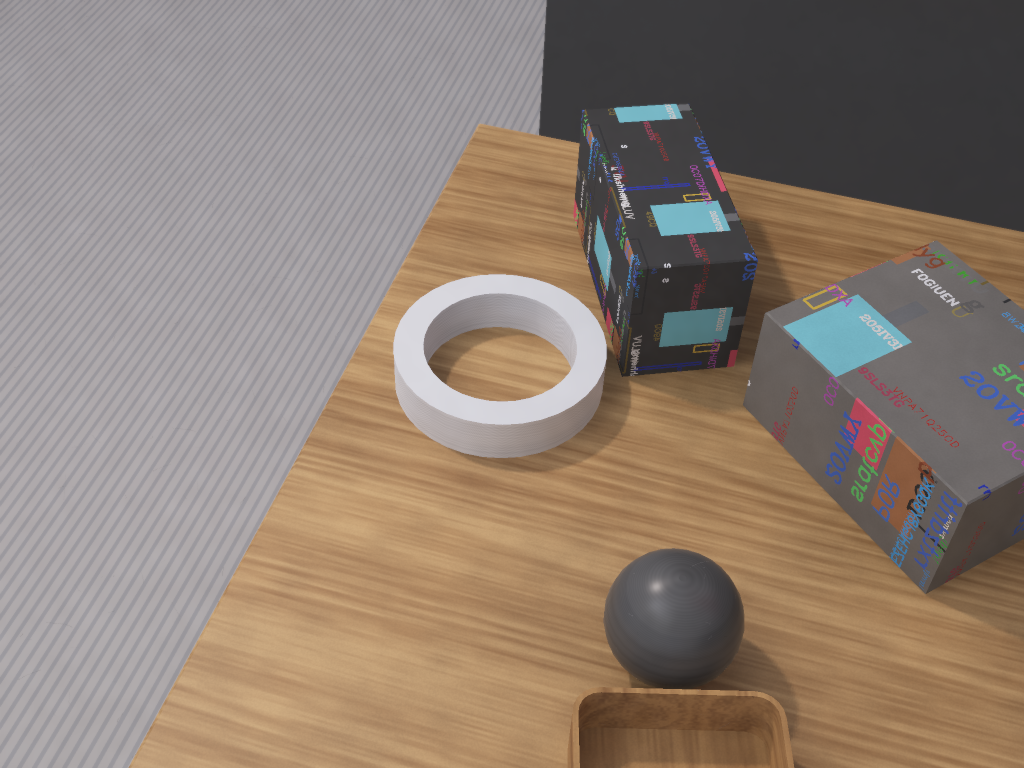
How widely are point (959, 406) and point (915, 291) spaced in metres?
0.074

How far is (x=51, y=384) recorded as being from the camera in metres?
1.683

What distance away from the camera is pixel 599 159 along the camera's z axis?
65.5 cm

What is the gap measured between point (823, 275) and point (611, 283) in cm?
13.5

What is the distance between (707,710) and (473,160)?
39.2cm

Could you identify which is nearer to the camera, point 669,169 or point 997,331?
point 997,331

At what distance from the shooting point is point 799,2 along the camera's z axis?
90.2 centimetres

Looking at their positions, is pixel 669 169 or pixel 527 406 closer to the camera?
pixel 527 406

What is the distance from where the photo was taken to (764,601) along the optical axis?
21.98 inches

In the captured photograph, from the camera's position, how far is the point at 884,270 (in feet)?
2.017

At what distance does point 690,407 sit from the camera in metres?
0.637

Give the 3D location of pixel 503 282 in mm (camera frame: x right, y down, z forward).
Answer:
(-4, -53, 661)

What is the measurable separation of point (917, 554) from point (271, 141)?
1682 millimetres

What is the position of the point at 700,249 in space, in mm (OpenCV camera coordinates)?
(90, -64, 607)

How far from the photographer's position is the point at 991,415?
1.807 feet

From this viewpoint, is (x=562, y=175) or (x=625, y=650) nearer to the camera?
(x=625, y=650)

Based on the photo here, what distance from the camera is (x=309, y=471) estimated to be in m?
0.600
